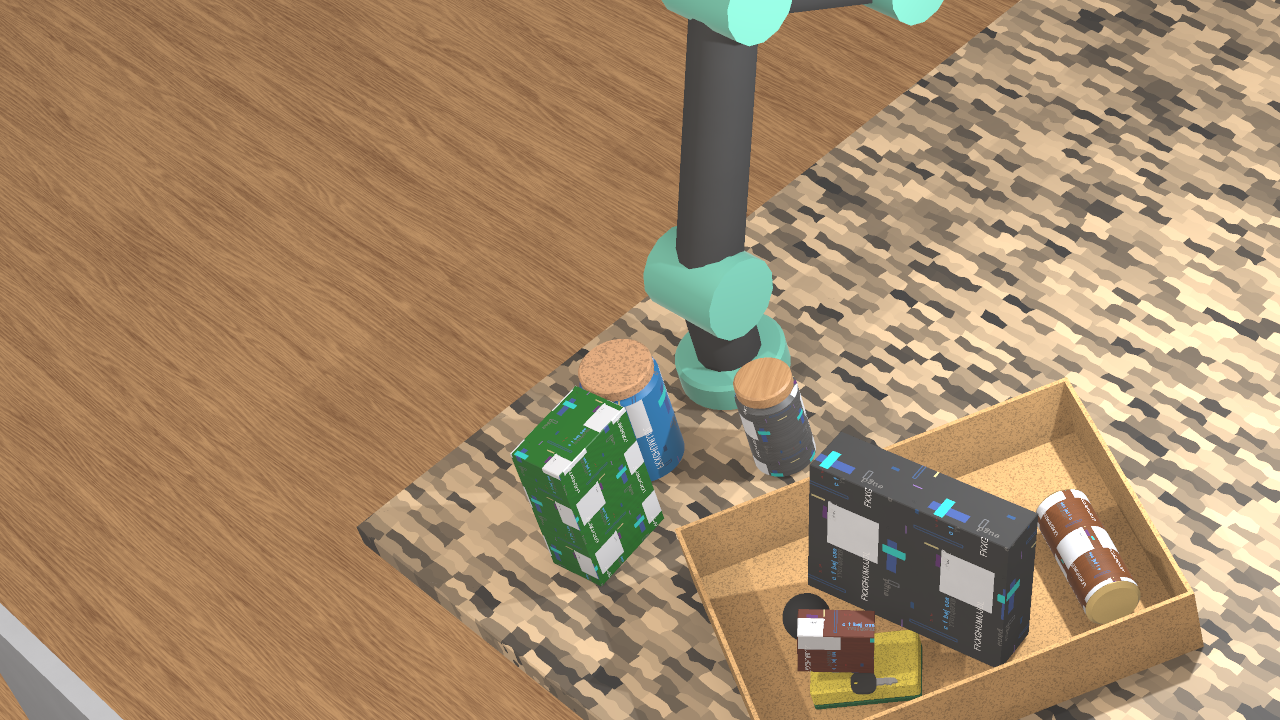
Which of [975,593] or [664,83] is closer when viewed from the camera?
[975,593]

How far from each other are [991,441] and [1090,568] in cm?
21.1

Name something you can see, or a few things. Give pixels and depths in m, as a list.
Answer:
- jar (773, 417): 2.955 m

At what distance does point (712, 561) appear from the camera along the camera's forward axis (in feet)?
9.65

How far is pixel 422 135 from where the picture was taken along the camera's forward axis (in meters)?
4.68

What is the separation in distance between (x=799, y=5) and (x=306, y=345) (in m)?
1.65

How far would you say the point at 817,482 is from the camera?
2766mm

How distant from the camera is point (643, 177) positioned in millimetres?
4485

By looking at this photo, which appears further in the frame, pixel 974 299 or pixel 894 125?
pixel 894 125

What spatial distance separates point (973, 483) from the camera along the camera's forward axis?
2.95 metres

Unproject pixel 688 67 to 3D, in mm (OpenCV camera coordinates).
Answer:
(46, -278, 2923)

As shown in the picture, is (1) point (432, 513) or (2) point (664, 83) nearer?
(1) point (432, 513)

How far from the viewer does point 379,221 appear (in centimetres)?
456.0

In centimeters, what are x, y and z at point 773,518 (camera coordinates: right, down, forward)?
(12.7, 15.1, 292.6)

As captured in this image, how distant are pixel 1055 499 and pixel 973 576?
16.6 centimetres

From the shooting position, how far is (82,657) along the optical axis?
4080mm

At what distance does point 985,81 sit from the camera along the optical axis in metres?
3.36

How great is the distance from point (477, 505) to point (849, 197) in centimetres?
53.6
